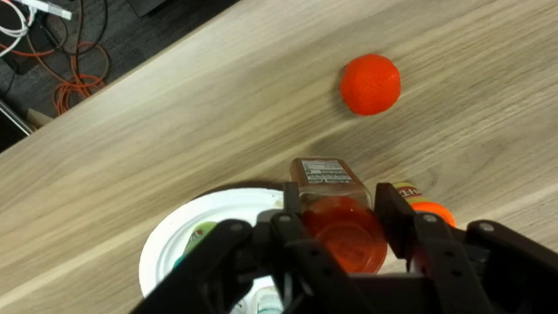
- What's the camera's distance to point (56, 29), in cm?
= 123.6
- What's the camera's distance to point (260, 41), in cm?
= 25.1
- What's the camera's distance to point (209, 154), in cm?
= 28.8
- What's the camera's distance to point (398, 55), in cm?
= 25.7
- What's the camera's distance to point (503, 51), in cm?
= 25.7
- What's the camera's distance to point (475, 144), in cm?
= 28.8
